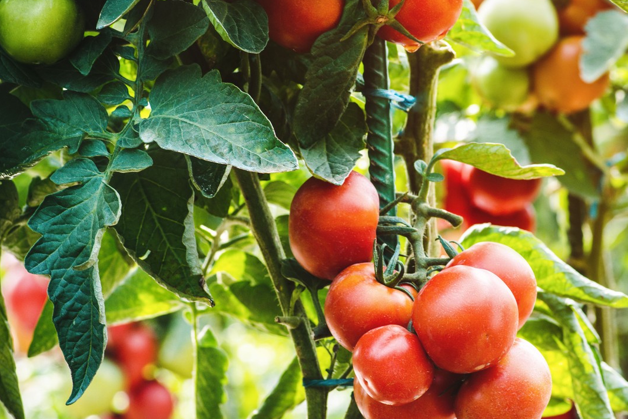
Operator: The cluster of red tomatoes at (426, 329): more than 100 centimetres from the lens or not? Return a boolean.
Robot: false
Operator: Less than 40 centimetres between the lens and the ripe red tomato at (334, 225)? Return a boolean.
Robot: false
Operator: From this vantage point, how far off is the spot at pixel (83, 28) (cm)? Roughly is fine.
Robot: 65 centimetres
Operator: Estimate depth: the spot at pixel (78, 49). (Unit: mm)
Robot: 650 millimetres
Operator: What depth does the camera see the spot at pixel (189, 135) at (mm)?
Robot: 582 millimetres
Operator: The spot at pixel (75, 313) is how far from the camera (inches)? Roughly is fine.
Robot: 22 inches
